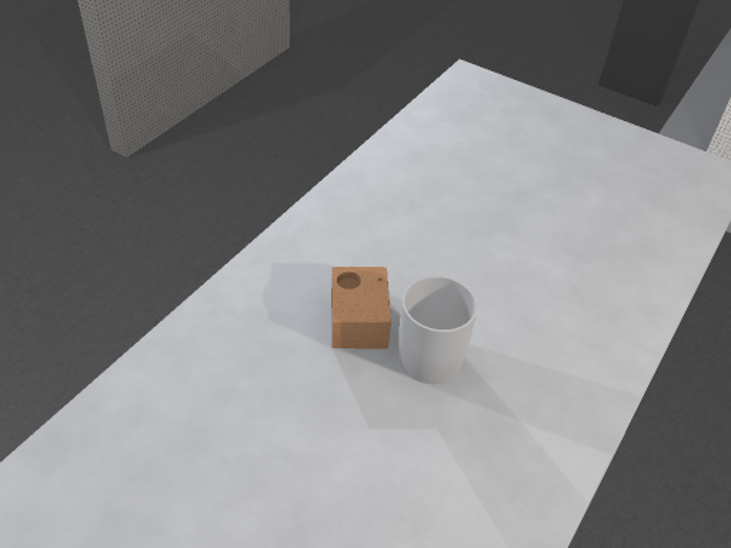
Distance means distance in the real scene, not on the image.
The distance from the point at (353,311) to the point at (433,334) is 0.11 m.
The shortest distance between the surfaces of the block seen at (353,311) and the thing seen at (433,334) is 0.01 m.
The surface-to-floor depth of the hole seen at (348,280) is 0.01 m.
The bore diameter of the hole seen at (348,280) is 0.03 m.
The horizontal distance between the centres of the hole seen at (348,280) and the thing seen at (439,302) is 0.12 m.
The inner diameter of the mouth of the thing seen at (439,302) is 0.08 m.
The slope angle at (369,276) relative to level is 1°.
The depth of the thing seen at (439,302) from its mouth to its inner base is 0.09 m.
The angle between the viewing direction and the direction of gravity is 44°.
